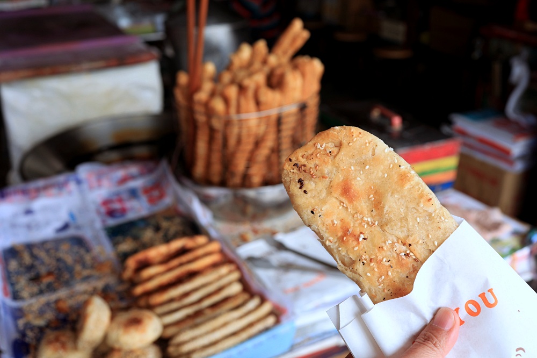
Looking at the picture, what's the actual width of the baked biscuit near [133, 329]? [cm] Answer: The baked biscuit near [133, 329]: about 6 cm.
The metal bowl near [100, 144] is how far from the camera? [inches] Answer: Maybe 60 in.
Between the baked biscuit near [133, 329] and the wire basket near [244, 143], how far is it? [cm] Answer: Somewhere around 39 cm.
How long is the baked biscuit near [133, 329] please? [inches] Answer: 3 in.
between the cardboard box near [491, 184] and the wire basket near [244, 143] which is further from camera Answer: The farther one is the cardboard box.
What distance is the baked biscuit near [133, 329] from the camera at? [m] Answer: Depth: 1.00 m.
